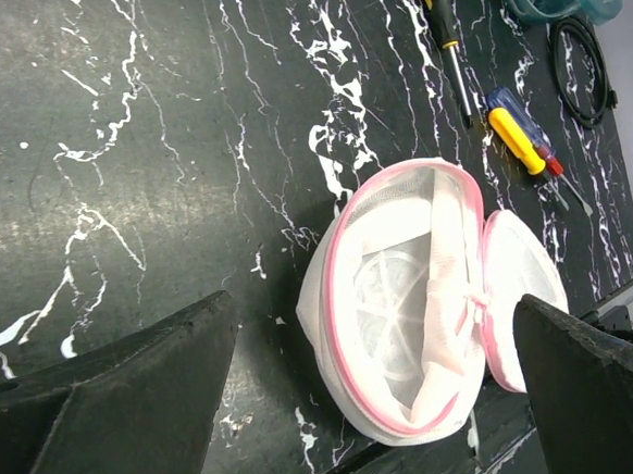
> Is the yellow-handled screwdriver at pixel [442, 30] closer to the image's right edge than to its left edge?
A: yes
B: no
A: yes
> To group a napkin with the yellow-handled screwdriver at pixel [442, 30], which side of the photo, right or left, should it be placed on?
A: right
B: left
A: right
> Swiping the lid at pixel [519, 267] toward the gripper: left or right, from the camera's view?
A: right
B: left
B: left
> If y counts upward from the bottom of the image, does max(y of the lid at pixel [519, 267], y of the yellow-handled screwdriver at pixel [442, 30]) equal the y of the lid at pixel [519, 267]?
A: yes
B: no
B: no
